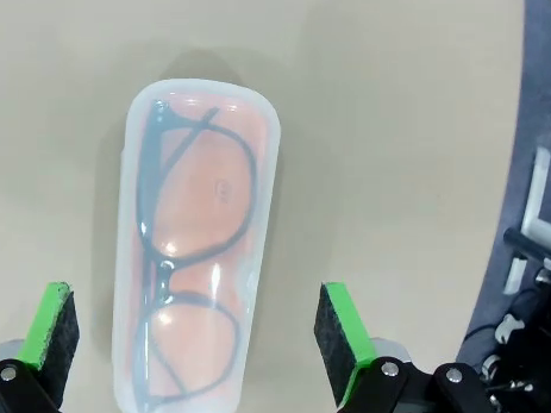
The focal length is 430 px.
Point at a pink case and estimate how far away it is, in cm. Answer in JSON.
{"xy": [198, 248], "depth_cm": 19.8}
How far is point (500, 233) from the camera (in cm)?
119.8
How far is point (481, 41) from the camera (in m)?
0.187
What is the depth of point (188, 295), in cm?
20.3
